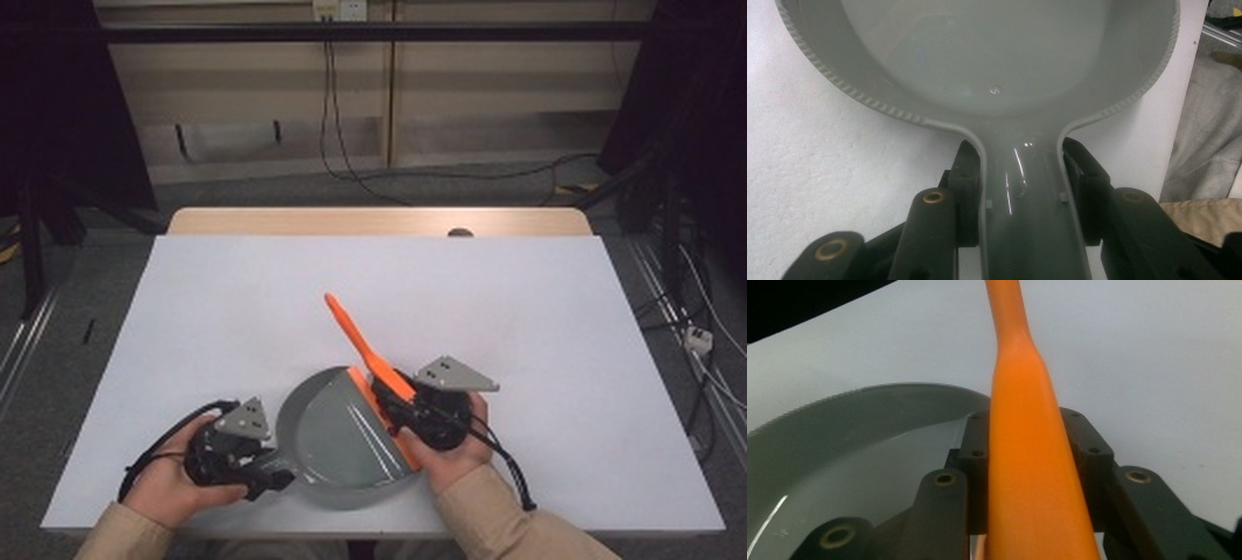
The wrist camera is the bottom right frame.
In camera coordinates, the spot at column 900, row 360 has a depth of 25.9 cm.
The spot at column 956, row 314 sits 31.7 cm from the camera.
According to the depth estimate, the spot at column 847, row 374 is 25.6 cm from the camera.
